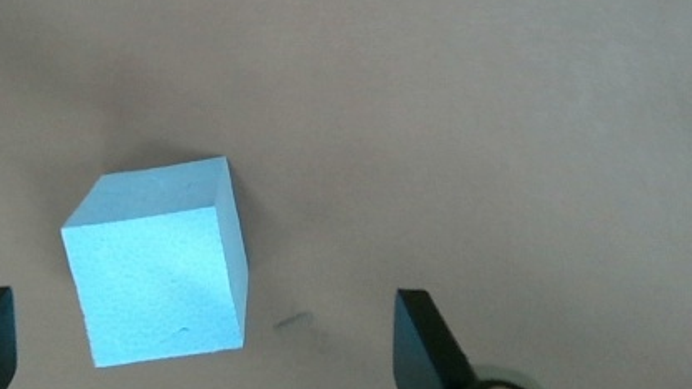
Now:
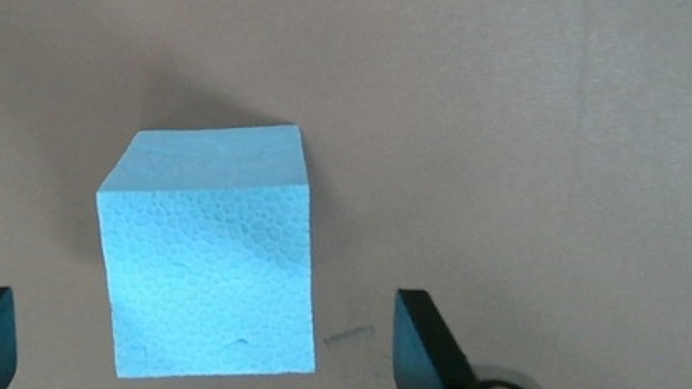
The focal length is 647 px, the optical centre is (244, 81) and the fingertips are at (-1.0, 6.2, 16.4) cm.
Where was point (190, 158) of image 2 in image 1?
[136, 194]
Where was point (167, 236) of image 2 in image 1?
[117, 256]
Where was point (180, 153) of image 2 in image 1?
[129, 190]
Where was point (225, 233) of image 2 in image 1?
[160, 249]
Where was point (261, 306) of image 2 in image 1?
[195, 301]
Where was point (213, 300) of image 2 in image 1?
[158, 300]
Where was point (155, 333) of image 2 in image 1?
[119, 330]
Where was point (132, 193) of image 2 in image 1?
[87, 227]
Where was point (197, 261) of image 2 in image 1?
[141, 272]
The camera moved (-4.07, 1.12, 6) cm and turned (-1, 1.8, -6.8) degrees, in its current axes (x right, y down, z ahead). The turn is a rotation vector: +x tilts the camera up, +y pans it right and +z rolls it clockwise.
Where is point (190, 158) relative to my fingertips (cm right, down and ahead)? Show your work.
Same point in image 1: (136, 194)
Lens distortion: small
With the camera's turn undone = (136, 194) rotated by (1, -1.8, 6.8) degrees = (103, 168)
Parallax in x = 103 - 190 = -87 px
Pixels from centre = 103 - 244 = -141 px
Depth = (focal length × move right - pixels from centre × move ahead) / parallax = (647 × (-4.07) - (-141) × 6) / (-87) = (-2633.29 - (-846)) / (-87) = -1787.29 / (-87) = 20.5 cm
Right of the camera = (x - centre x) × depth / focal length = (190 - 244) × 20.5 / 647 = -1.7 cm
Down from the camera = (y - centre y) × depth / focal length = (158 - 81) × 20.5 / 647 = 2.4 cm
Offset = (right, down, depth) - fingertips = (-1.7, 2.4, 20.5) - (-1.0, 6.2, 16.4) = (-0.7, -3.8, 4.1) cm
If I closed now, would that point be between the fingertips? no
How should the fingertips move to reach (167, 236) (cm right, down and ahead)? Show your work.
Same point in image 1: (117, 256)
Lens distortion: small
With the camera's turn undone = (117, 256) rotated by (1, -1.8, 6.8) degrees = (77, 228)
Parallax in x = 77 - 167 = -90 px
Pixels from centre = 77 - 244 = -167 px
Depth = (focal length × move right - pixels from centre × move ahead) / parallax = (647 × (-4.07) - (-167) × 6) / (-90) = (-2633.29 - (-1002)) / (-90) = -1631.29 / (-90) = 18.1 cm
Right of the camera = (x - centre x) × depth / focal length = (167 - 244) × 18.1 / 647 = -2.2 cm
Down from the camera = (y - centre y) × depth / focal length = (236 - 81) × 18.1 / 647 = 4.3 cm
Offset = (right, down, depth) - fingertips = (-2.2, 4.3, 18.1) - (-1.0, 6.2, 16.4) = (-1.2, -1.9, 1.7) cm
If I closed now, would that point be between the fingertips? no
